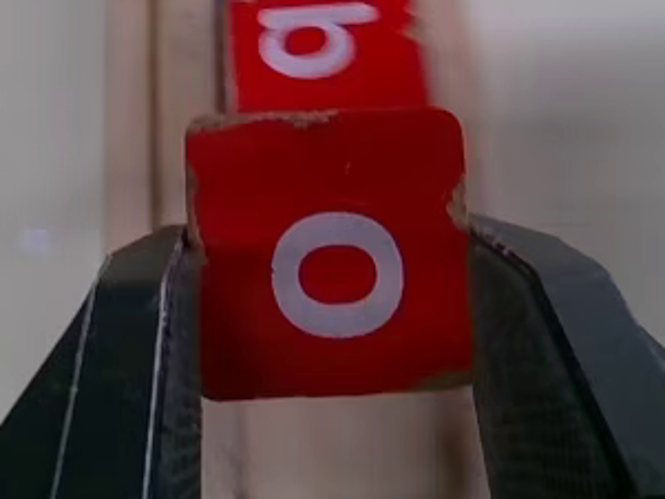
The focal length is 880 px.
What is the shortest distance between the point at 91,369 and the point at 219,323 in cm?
2.8

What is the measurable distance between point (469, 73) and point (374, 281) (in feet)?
0.205

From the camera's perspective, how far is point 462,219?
0.323 ft

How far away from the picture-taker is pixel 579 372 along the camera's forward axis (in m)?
0.069

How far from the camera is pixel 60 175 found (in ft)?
0.451

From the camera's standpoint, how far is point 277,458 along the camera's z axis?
12.5cm

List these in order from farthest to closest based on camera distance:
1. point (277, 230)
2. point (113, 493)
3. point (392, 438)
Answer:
point (392, 438), point (277, 230), point (113, 493)

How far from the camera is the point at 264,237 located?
0.096m

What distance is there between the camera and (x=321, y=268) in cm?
9.5

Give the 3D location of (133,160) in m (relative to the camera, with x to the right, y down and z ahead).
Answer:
(-0.031, -0.014, 0.135)

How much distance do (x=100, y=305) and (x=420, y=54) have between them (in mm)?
76

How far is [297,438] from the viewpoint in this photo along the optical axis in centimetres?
12.6

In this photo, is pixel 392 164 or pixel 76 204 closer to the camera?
pixel 392 164

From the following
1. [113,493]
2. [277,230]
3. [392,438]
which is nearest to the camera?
[113,493]

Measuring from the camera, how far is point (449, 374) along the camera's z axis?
9.9cm

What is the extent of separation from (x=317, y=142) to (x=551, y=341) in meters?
0.037

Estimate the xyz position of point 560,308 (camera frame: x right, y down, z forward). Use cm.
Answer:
(1.9, 0.5, 7.7)

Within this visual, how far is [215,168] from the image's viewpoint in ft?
0.320

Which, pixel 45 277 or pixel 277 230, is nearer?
pixel 277 230

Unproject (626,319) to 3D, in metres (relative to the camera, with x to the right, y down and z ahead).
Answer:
(0.024, 0.006, 0.075)

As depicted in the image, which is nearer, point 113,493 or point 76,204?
point 113,493

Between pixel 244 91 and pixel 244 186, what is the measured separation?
0.127 feet

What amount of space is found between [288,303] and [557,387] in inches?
1.32
